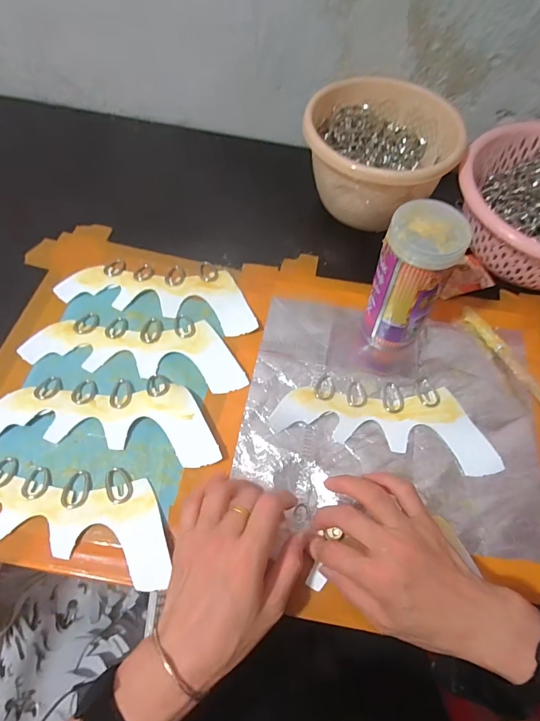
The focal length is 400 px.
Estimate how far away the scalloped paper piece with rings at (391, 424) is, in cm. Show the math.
Edge pixels: (271, 413), (505, 467)
Actual size ≈ 23.2 cm
Apparent size = √((505 - 271)² + (467 - 413)²) = 240 px
Depth = focal length · actual size / apparent size = 400 · 23.2 / 240 = 38.7 cm
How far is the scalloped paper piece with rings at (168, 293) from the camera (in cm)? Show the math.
Edge pixels: (57, 284), (259, 324)
Actual size ≈ 22.8 cm
Apparent size = √((259 - 57)² + (324 - 284)²) = 206 px
Depth = focal length · actual size / apparent size = 400 · 22.8 / 206 = 44.3 cm
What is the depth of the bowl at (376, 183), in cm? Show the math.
Edge pixels: (304, 139), (467, 139)
Actual size ≈ 19.5 cm
Apparent size = 467 - 304 = 163 px
Depth = focal length · actual size / apparent size = 400 · 19.5 / 163 = 47.9 cm
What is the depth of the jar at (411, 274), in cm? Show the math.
Edge pixels: (445, 203), (372, 346)
Actual size ≈ 15.3 cm
Apparent size = √((445 - 372)² + (346 - 203)²) = 161 px
Depth = focal length · actual size / apparent size = 400 · 15.3 / 161 = 38.0 cm
